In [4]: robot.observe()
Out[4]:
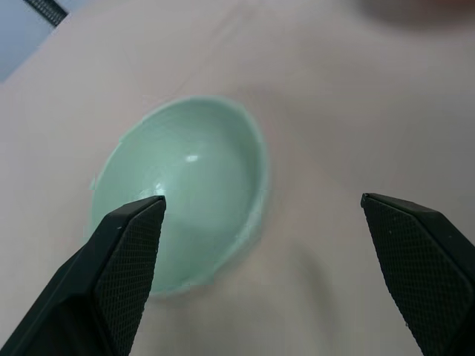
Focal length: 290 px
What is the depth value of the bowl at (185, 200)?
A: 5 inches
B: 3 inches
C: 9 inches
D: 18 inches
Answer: C
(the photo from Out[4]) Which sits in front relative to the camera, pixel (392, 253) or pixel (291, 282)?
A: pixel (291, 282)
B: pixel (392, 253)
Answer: B
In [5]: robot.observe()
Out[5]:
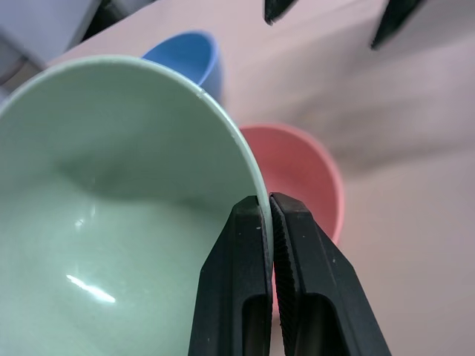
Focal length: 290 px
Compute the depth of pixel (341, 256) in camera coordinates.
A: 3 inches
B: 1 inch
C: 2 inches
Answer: A
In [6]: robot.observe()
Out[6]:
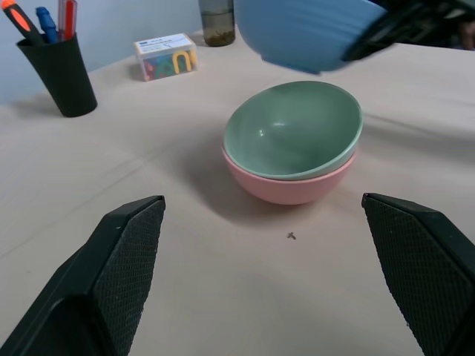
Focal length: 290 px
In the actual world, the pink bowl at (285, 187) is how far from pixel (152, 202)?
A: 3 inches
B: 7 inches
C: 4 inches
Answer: B
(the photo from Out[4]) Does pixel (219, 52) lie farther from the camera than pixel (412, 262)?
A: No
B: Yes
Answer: B
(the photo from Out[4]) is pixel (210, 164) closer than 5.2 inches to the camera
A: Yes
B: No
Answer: B
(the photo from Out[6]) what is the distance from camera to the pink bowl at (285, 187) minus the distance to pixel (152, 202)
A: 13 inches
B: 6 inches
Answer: B
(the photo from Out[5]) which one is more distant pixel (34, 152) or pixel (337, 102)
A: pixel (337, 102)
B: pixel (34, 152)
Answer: A
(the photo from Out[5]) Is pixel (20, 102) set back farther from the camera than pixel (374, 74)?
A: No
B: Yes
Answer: A
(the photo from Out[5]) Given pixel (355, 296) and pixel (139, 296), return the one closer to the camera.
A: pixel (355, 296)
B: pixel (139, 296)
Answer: A
